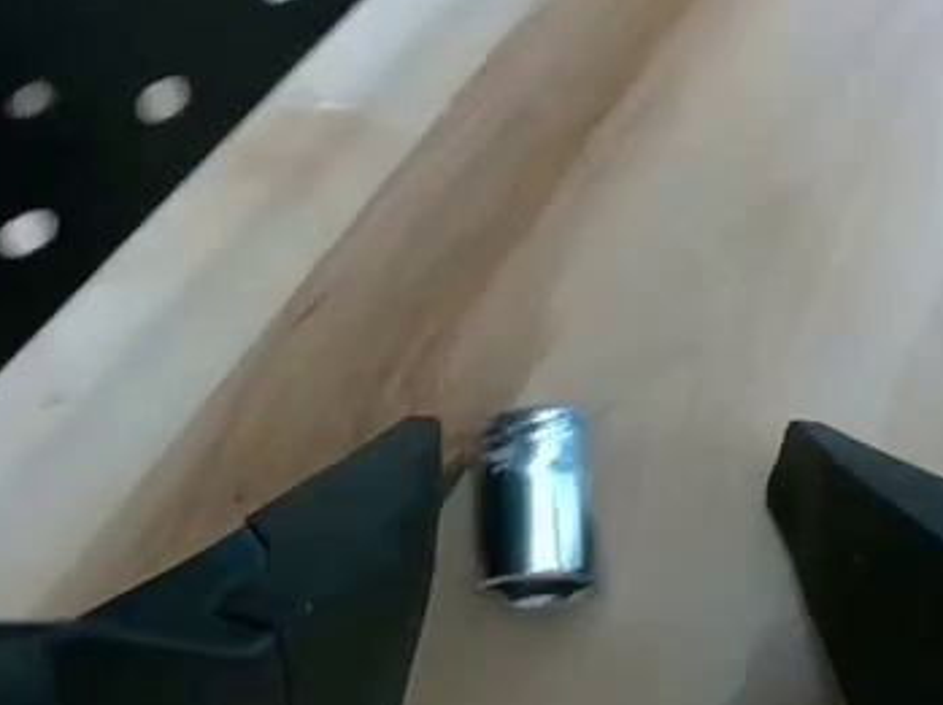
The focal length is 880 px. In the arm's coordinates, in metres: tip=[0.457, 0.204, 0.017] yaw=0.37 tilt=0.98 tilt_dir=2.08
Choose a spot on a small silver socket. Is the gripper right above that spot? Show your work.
Small silver socket: pixel (536, 503)
Going straight down, the gripper lands at: (620, 466)
Error right in the picture ≈ -0.010 m
Error up in the picture ≈ -0.006 m
Picture right, in the arm's axes = (cos(yaw), sin(yaw)) = (cos(0.37), sin(0.37)) = (0.932, 0.362)
Picture up, in the arm's axes = (-sin(yaw), cos(yaw)) = (-0.362, 0.932)
Move = error right * picture right + error up * picture up = -0.010 * (0.932, 0.362) + (-0.006) * (-0.362, 0.932) = (-0.007, -0.009) m
Target = tip + move = (0.457, 0.204) + (-0.007, -0.009) = (0.450, 0.195) m
Distance to move = sqrt((-0.007)^2 + (-0.009)^2) = 0.011 m
Lined up (within 0.02 m)? 0.011 < 0.02, so yes
